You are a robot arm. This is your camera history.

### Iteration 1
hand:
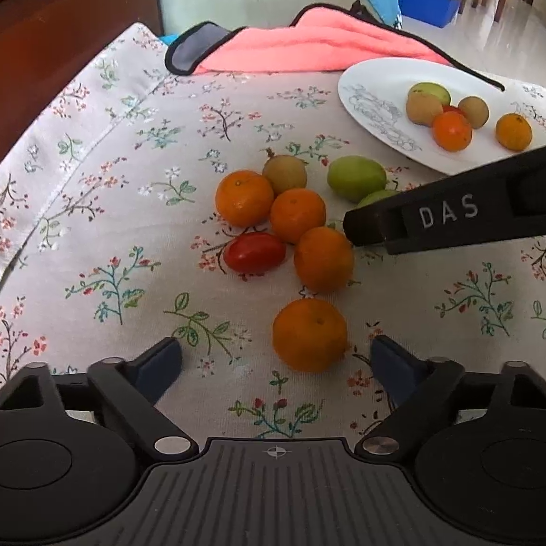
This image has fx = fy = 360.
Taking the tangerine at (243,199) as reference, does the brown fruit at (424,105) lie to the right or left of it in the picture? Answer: right

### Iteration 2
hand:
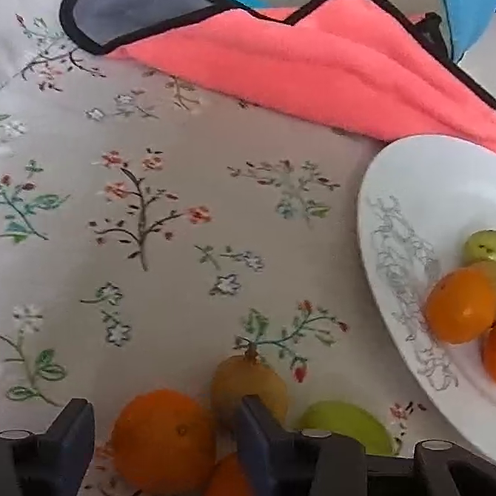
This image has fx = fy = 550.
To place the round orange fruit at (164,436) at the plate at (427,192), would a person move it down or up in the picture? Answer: up
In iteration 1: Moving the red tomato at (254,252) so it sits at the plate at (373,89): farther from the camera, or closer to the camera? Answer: farther
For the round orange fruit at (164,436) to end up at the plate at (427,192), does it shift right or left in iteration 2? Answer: right
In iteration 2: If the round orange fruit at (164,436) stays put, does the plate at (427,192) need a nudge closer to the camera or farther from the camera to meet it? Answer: closer
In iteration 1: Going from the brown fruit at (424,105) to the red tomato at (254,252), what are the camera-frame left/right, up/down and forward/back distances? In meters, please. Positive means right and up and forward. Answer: [-0.125, -0.115, -0.068]
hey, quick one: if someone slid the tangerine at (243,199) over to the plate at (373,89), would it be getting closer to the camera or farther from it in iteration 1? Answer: farther
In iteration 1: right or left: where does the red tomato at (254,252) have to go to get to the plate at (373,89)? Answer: right
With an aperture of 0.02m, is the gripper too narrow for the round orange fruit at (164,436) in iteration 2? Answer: yes
